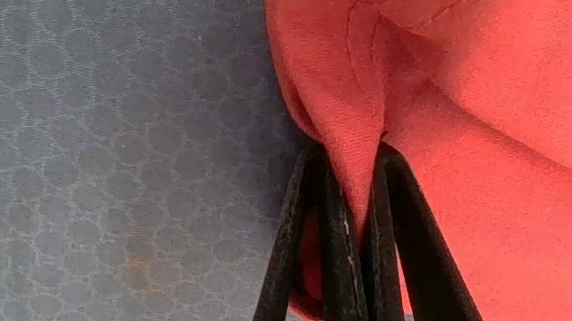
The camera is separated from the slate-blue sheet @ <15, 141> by 122 millimeters.
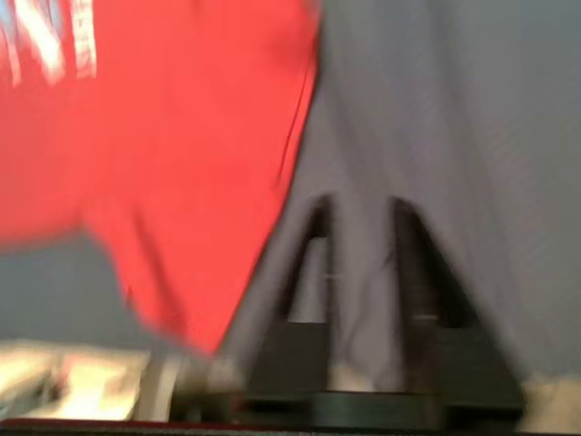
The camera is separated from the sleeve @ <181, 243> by 352 millimeters.
